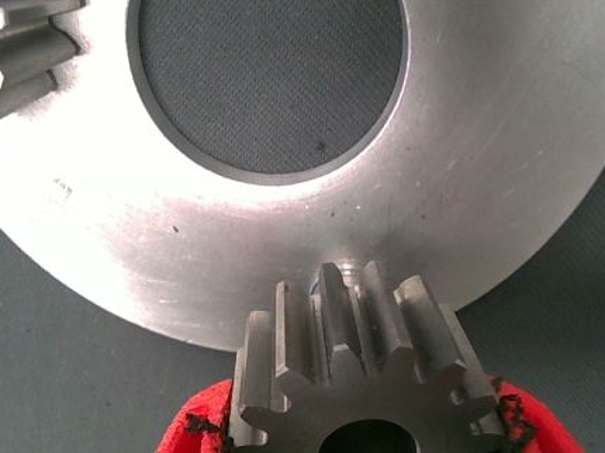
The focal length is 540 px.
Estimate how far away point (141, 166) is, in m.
0.11
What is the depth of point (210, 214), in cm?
11.3
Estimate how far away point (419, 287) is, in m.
0.09
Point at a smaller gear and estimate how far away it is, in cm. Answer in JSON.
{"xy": [365, 401], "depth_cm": 7.7}
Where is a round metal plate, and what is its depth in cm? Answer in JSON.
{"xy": [533, 27], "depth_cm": 9.5}
